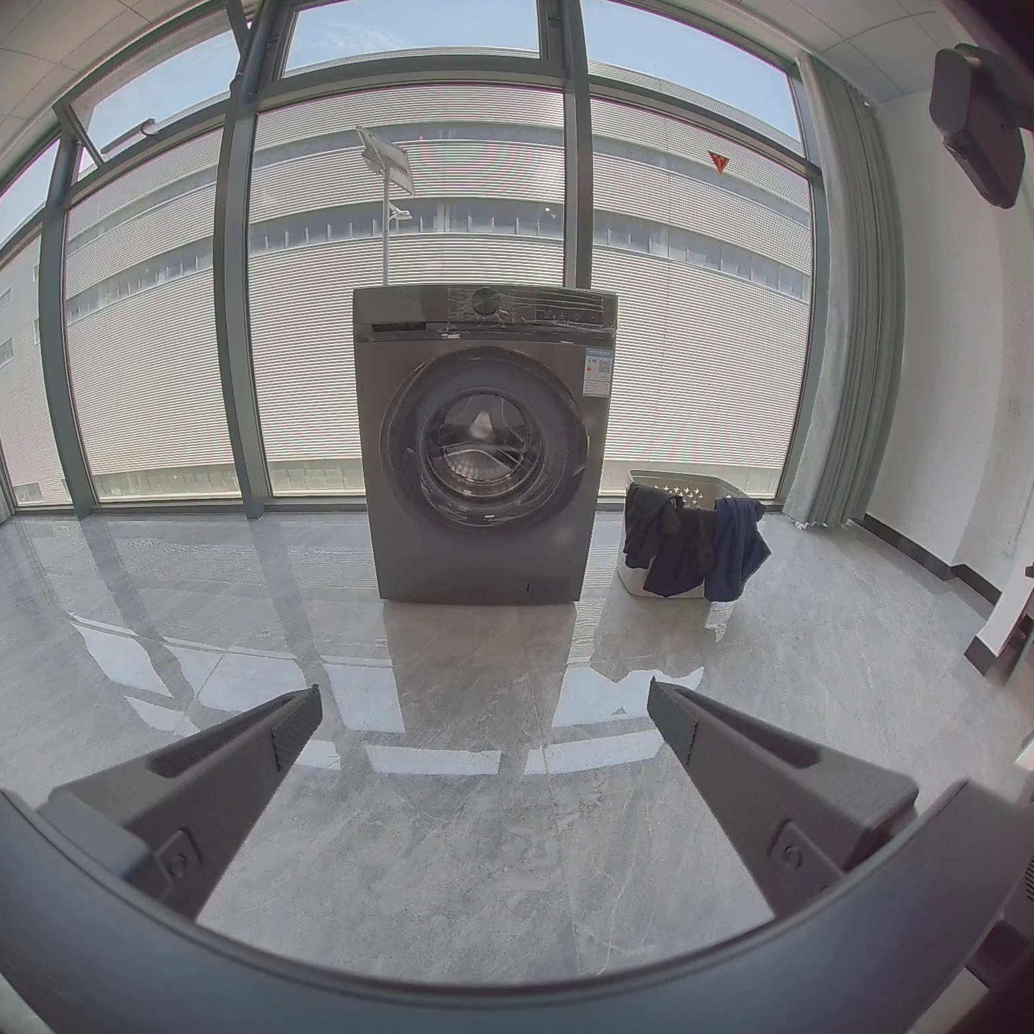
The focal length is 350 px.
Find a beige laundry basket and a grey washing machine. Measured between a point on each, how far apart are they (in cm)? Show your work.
Beige laundry basket: at (699, 490), depth ≈ 111.1 cm
Grey washing machine: at (484, 386), depth ≈ 74.4 cm
Gap across the image ≈ 80.1 cm
Depth gap = 111.1 - 74.4 = 36.7 cm
Total distance = √(gap across the image² + depth gap²) = √(80.1² + 36.7²) = 88.1 cm
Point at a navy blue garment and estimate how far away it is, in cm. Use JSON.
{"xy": [740, 547], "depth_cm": 85.2}
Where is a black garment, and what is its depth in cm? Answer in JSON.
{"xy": [686, 555], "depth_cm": 90.8}
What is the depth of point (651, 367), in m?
1.473
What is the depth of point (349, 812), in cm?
47.4
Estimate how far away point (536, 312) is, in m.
0.681
